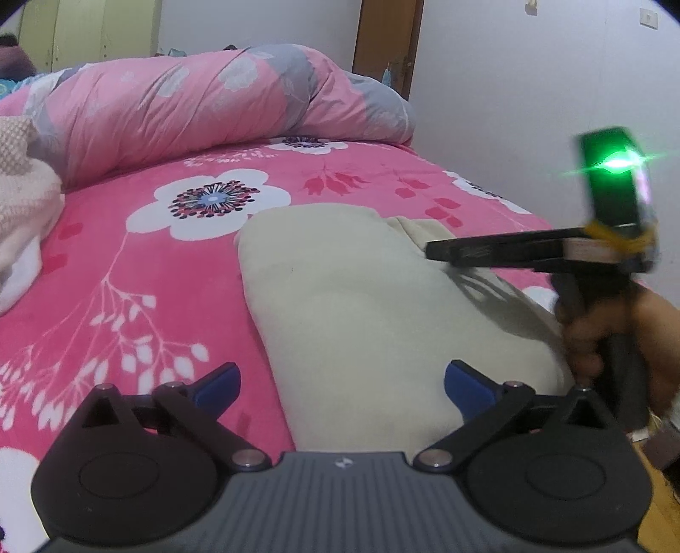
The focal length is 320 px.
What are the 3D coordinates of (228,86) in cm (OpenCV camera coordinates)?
(-24.0, -43.4, 51.9)

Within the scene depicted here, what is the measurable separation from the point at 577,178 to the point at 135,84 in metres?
1.40

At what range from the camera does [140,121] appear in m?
0.44

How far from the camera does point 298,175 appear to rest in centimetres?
53.0

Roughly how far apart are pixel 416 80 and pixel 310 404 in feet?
6.57

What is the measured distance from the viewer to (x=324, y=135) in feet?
2.58

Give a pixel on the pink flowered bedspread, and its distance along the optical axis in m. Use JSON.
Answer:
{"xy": [128, 264], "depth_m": 0.273}

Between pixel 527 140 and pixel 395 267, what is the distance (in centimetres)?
131.6

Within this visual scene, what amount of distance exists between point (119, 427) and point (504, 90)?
160.6cm

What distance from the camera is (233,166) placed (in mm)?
535

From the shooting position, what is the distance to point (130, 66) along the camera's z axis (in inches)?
16.38

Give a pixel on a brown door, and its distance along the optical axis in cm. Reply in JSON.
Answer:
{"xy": [387, 43], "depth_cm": 161.0}

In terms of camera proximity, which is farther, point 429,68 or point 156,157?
point 429,68

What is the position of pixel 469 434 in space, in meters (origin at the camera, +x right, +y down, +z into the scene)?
(0.031, 0.035, 0.069)

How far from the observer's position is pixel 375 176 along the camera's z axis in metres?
0.58

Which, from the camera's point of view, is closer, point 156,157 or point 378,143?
point 156,157

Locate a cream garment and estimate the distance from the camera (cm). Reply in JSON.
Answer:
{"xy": [361, 306], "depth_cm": 17.1}

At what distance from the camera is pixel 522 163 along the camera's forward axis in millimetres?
1129

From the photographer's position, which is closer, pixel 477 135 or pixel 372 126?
pixel 372 126

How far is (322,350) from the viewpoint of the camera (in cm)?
15.1
